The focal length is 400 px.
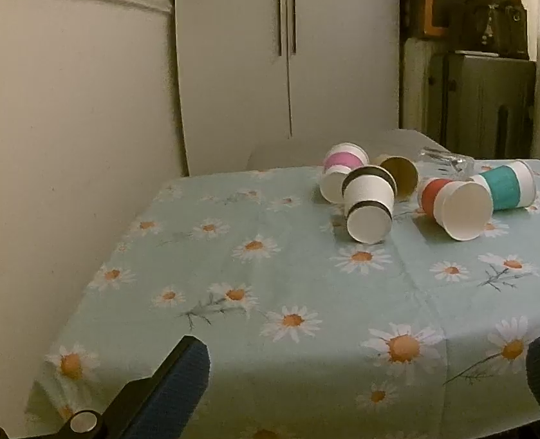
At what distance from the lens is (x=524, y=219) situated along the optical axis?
0.474 meters

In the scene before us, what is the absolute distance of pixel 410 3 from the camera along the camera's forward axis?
4.714 feet

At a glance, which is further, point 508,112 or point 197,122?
point 197,122

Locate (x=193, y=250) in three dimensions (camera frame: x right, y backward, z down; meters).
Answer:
(-0.099, -0.501, 0.039)

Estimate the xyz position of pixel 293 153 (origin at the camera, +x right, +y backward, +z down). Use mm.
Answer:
(58, -1033, -172)

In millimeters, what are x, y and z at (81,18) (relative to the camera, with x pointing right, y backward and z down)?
(-549, -901, -530)

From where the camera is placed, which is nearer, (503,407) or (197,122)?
(503,407)

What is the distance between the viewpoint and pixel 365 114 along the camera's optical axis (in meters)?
1.743

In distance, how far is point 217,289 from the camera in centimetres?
41.6

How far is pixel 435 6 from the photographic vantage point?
127.8 centimetres

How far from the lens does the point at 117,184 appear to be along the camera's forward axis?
1.210m

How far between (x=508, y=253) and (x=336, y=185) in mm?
264

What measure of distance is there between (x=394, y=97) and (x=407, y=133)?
25.98 inches

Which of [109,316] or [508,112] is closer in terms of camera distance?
[109,316]

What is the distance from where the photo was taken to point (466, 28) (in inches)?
46.65

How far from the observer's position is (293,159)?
97.6 centimetres

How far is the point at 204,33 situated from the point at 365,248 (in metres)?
1.518

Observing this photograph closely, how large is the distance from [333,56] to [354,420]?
1610mm

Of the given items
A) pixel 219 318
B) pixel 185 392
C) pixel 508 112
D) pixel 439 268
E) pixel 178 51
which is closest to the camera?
pixel 185 392

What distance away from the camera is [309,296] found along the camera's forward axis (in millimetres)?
386

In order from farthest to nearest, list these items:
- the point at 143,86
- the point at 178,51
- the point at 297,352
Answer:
the point at 178,51
the point at 143,86
the point at 297,352

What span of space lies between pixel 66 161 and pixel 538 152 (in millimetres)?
1463

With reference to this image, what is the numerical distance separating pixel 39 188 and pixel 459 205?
82.9cm
